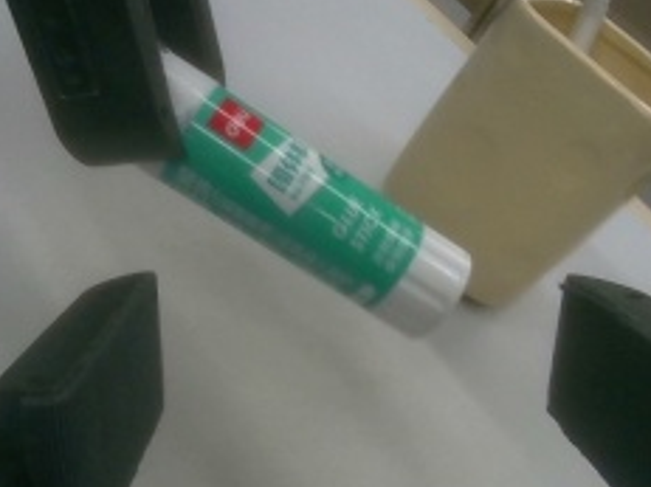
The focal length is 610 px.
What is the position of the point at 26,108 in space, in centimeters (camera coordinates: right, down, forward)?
(-11.5, -5.2, 23.3)

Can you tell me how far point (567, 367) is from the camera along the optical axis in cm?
9.6

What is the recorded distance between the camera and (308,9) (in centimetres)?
41.6

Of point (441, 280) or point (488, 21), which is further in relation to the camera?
point (488, 21)

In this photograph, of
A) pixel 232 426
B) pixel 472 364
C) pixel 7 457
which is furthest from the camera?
pixel 472 364

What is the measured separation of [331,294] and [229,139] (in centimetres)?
12.7

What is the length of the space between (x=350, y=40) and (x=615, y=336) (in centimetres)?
36.0

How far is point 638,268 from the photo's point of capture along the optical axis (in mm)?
395

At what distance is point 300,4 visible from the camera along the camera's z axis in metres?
0.416

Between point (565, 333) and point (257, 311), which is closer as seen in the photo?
point (565, 333)

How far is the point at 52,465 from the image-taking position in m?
0.064

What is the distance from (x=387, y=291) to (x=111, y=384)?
74 mm

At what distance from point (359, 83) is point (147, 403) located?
0.319m

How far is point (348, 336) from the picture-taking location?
0.767 feet

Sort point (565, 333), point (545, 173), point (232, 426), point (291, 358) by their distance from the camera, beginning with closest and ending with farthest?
point (565, 333) → point (232, 426) → point (291, 358) → point (545, 173)

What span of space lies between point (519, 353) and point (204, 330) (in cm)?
14.9

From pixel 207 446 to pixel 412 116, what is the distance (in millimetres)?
262

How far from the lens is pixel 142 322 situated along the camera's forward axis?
0.089 meters

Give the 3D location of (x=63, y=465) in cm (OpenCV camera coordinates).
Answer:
(-2.9, 2.4, 6.5)

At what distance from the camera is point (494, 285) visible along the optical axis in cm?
27.1

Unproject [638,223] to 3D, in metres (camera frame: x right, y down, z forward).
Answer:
(0.221, -0.013, 0.443)

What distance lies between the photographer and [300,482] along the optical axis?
0.601ft

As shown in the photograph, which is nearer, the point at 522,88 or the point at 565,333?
the point at 565,333
